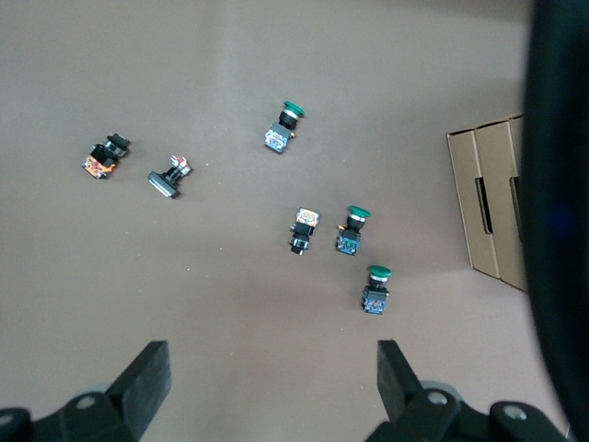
proximity winner the spot at pixel (433, 424) vs the spot at pixel (462, 221) = spot at pixel (433, 424)
the spot at pixel (321, 394) camera depth (cm) = 65.6
viewer distance to the spot at pixel (224, 178) (cm) = 60.6
camera depth of the spot at pixel (505, 381) (cm) = 66.4
camera-to-spot at pixel (231, 156) distance (cm) = 60.2
straight-line distance the spot at pixel (433, 424) to the spot at pixel (505, 381) (cm) = 71.6
